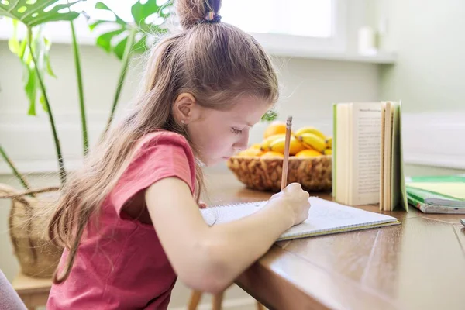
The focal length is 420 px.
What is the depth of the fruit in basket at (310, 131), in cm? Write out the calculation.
Endpoints: (294, 133), (326, 137)
True size ≈ 9.7 cm
Size in the image = √((326 − 294)² + (137 − 133)²) = 32 px
Distance = focal length × true size ÷ size in the image = 420 × 9.7 ÷ 32 = 127.3 cm
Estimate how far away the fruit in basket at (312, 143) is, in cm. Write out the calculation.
Endpoints: (299, 135), (326, 147)
True size ≈ 8.3 cm
Size in the image = √((326 − 299)² + (147 − 135)²) = 30 px
Distance = focal length × true size ÷ size in the image = 420 × 8.3 ÷ 30 = 116.2 cm
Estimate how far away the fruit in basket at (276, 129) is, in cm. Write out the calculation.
Endpoints: (264, 131), (286, 126)
True size ≈ 7.0 cm
Size in the image = √((286 − 264)² + (131 − 126)²) = 23 px
Distance = focal length × true size ÷ size in the image = 420 × 7.0 ÷ 23 = 127.8 cm
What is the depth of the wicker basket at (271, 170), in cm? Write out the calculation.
Endpoints: (227, 166), (332, 166)
True size ≈ 28.3 cm
Size in the image = 332 − 227 = 105 px
Distance = focal length × true size ÷ size in the image = 420 × 28.3 ÷ 105 = 113.2 cm
